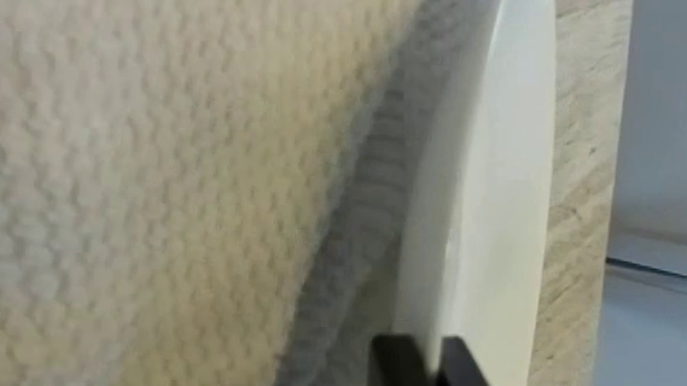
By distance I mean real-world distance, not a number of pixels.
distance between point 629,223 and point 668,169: 8.3 cm
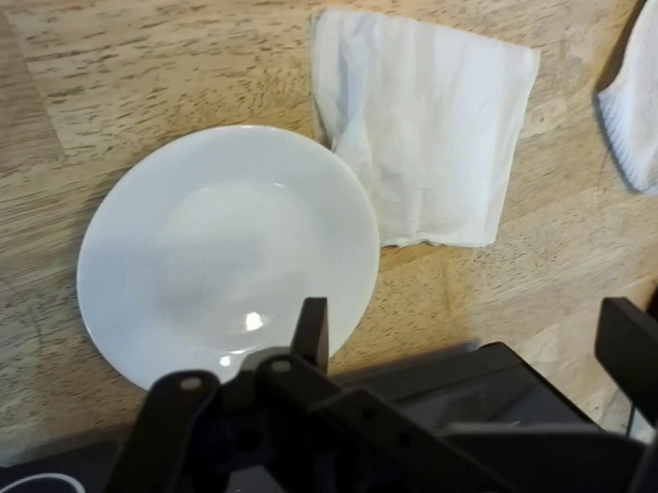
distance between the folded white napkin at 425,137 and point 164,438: 26.1 cm
